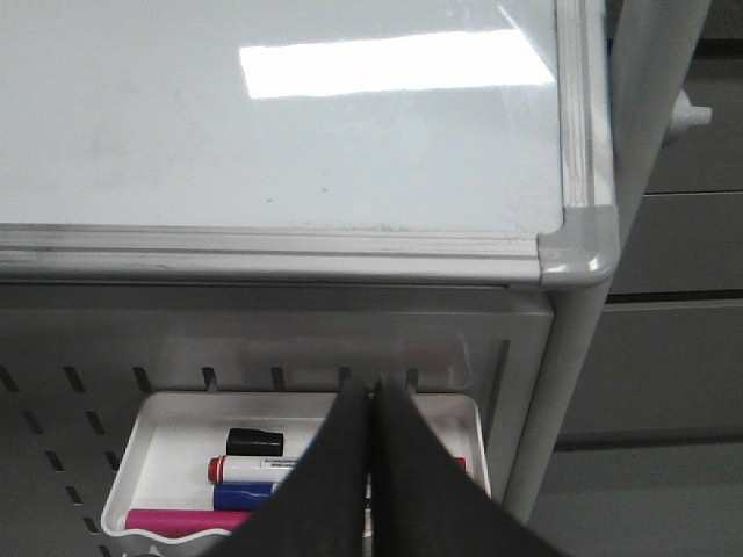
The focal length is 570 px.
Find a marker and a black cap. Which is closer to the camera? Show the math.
Marker: pixel (171, 522), depth ≈ 30.1 cm
Black cap: pixel (244, 441), depth ≈ 33.6 cm
Comparison: 30.1 < 33.6
Answer: marker
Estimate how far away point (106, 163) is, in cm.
23.3
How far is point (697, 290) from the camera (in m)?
0.84
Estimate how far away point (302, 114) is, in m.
0.24
